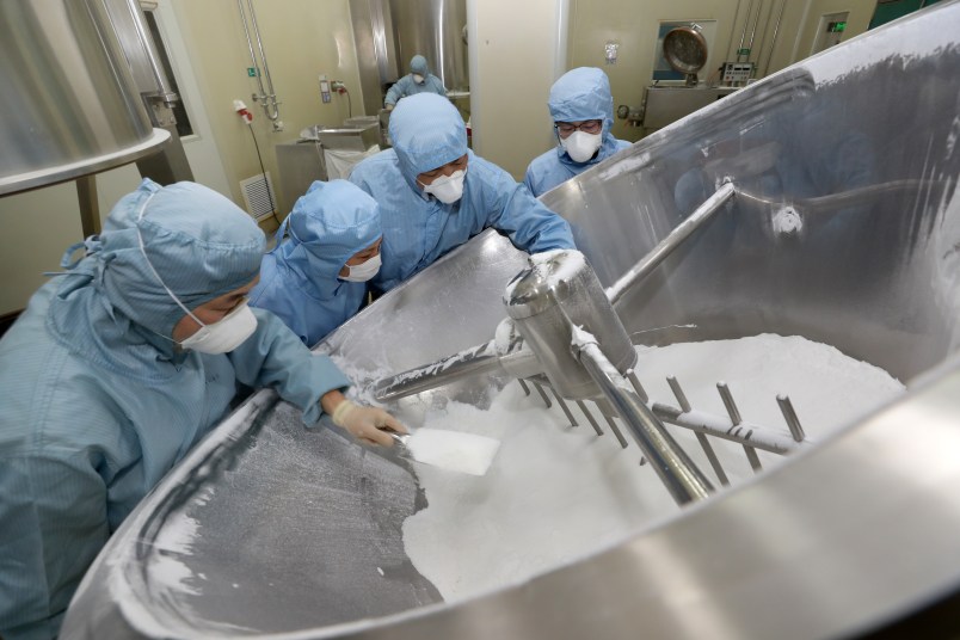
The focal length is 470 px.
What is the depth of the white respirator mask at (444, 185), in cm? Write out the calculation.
Opposite edges: (423, 191), (464, 178)
True span: about 10.1 cm
Span in the image = sqrt((464 - 423)^2 + (191 - 178)^2) = 43 px
Depth = focal length * true span / span in the image = 470 * 10.1 / 43 = 110.4 cm
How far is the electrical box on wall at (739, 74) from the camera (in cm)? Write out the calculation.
Opposite edges: (720, 73), (753, 73)
True span: about 19.6 cm
Span in the image = 753 - 720 = 33 px
Depth = focal length * true span / span in the image = 470 * 19.6 / 33 = 279.2 cm
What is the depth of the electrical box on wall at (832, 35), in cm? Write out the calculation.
Opposite edges: (848, 11), (810, 54)
True span: about 30.4 cm
Span in the image = sqrt((848 - 810)^2 + (54 - 11)^2) = 57 px
Depth = focal length * true span / span in the image = 470 * 30.4 / 57 = 250.7 cm
